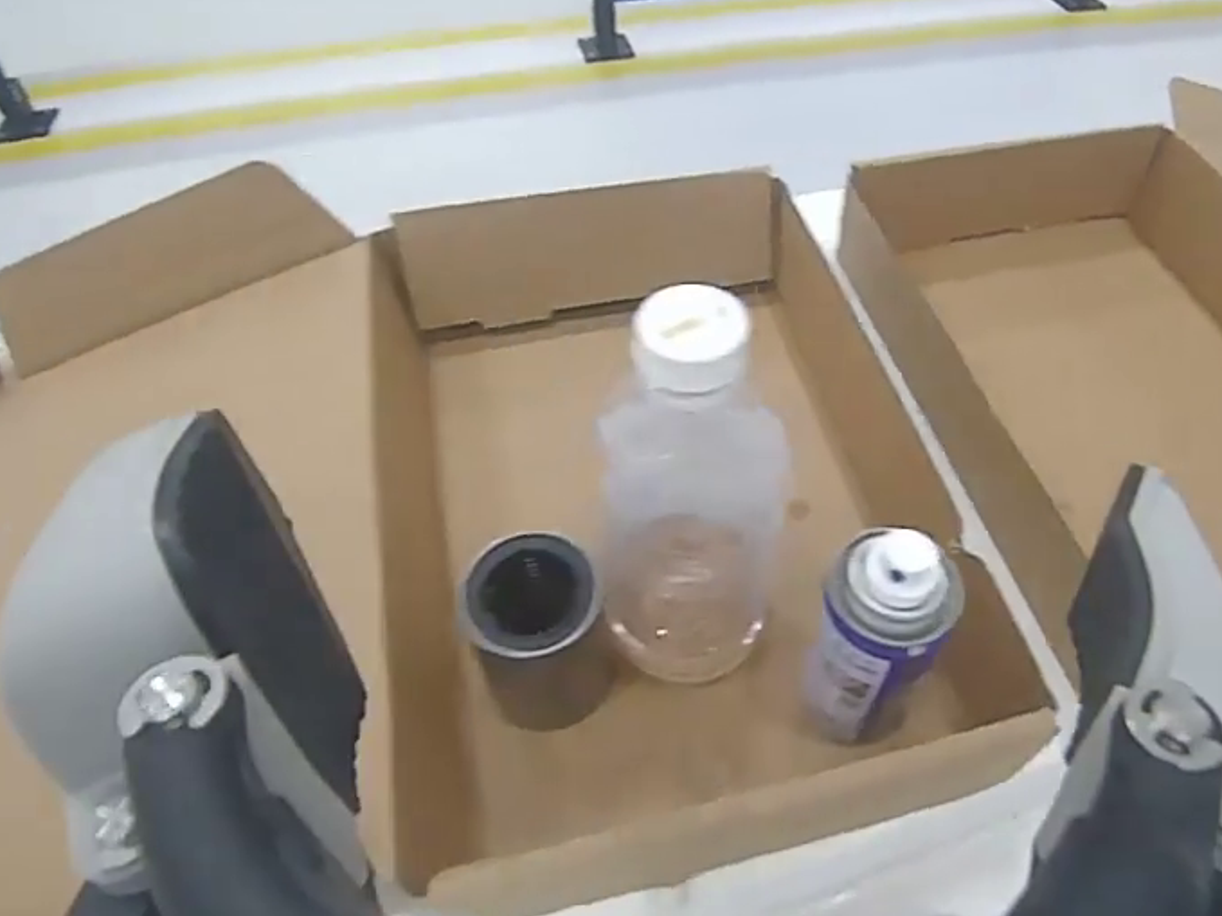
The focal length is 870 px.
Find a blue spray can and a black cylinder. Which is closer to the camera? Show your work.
Blue spray can: pixel (880, 636), depth: about 27.1 cm
Black cylinder: pixel (533, 621), depth: about 31.8 cm
Depths: 27.1 < 31.8
Answer: blue spray can
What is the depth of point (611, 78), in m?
2.242
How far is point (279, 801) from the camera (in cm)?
8.2
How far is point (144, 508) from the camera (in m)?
0.093
